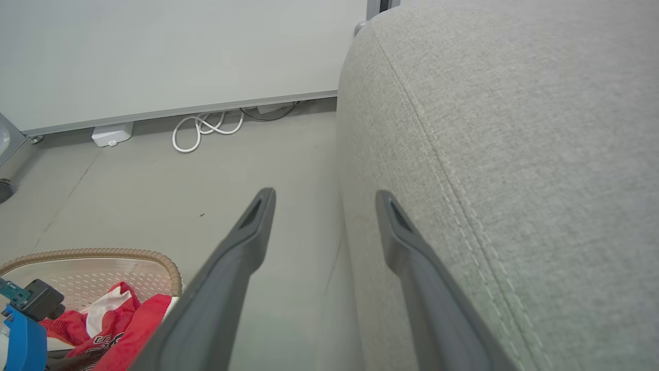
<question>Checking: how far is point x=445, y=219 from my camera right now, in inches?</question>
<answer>about 4.9 inches</answer>
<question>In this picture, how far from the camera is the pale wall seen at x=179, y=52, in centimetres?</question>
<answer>about 54.9 centimetres</answer>
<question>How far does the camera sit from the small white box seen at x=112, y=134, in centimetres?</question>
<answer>about 68.0 centimetres</answer>
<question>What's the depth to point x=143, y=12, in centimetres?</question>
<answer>about 48.1 centimetres</answer>
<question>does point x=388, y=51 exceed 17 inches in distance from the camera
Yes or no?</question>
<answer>no</answer>
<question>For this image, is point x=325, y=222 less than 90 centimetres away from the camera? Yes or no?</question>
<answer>yes</answer>
